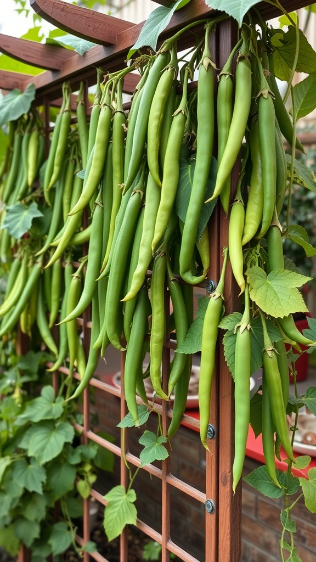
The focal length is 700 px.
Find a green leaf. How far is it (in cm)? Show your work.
Location: (187, 189)
Opposite edges: (193, 160), (197, 241)
Size in the image = sqrt((197 - 193)^2 + (241 - 160)^2) = 81 px
True size ≈ 7.1 cm
Distance = focal length * true size / size in the image = 700 * 7.1 / 81 = 61.4 cm
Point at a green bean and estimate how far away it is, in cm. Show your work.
Location: (210, 352)
Opposite edges: (203, 445), (224, 249)
Size in the image = sqrt((224 - 203)^2 + (445 - 249)^2) = 197 px
True size ≈ 17.0 cm
Distance = focal length * true size / size in the image = 700 * 17.0 / 197 = 60.4 cm
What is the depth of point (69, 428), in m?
0.899
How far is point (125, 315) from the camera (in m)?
0.666
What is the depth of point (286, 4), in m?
0.594
